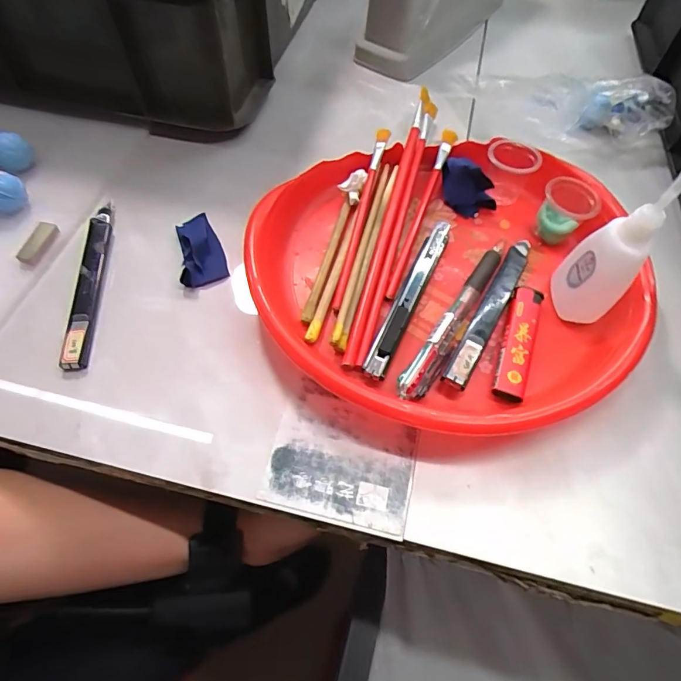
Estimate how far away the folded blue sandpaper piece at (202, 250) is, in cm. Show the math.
Edges: (186, 221), (208, 285)
True span across the view: about 4.8 cm
Apparent span = sqrt((208 - 186)^2 + (285 - 221)^2) = 68 px
Focal length: about 450 px
Distance from the camera = focal length * true span / apparent span = 450 * 4.8 / 68 = 31.8 cm
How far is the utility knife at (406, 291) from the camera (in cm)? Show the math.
Edges: (444, 221), (371, 376)
True span across the view: about 11.4 cm
Apparent span = sqrt((444 - 371)^2 + (376 - 221)^2) = 171 px
Distance from the camera = focal length * true span / apparent span = 450 * 11.4 / 171 = 30.0 cm
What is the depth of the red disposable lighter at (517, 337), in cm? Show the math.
Edges: (529, 287), (506, 399)
True span across the view: about 7.1 cm
Apparent span = sqrt((529 - 506)^2 + (399 - 287)^2) = 114 px
Distance from the camera = focal length * true span / apparent span = 450 * 7.1 / 114 = 28.0 cm
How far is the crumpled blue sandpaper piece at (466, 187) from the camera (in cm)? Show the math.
Edges: (466, 158), (466, 218)
True span across the view: about 4.5 cm
Apparent span = 218 - 158 = 60 px
Distance from the camera = focal length * true span / apparent span = 450 * 4.5 / 60 = 33.8 cm
